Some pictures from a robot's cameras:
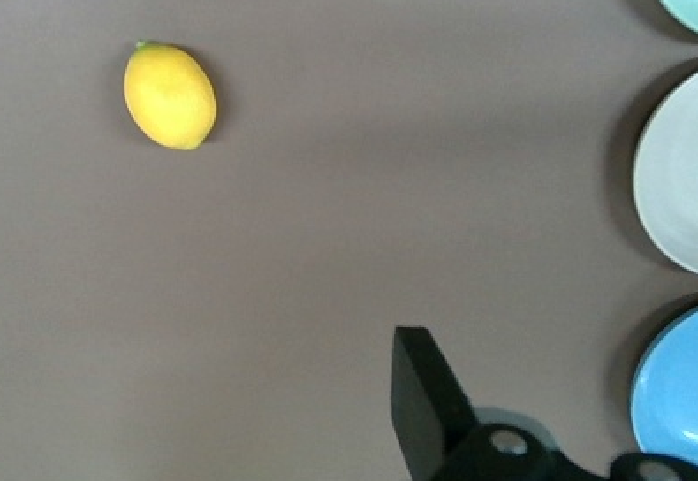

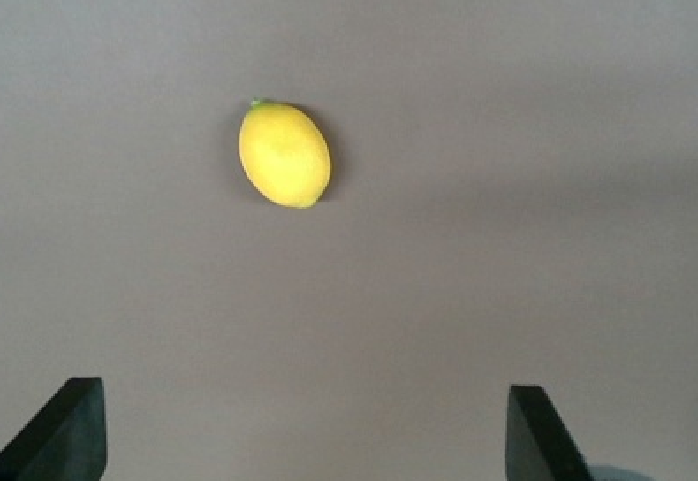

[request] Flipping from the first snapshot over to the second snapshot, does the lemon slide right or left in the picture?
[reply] Right
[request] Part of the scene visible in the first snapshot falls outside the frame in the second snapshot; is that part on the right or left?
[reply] Right
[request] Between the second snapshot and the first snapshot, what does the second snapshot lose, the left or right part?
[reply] Right
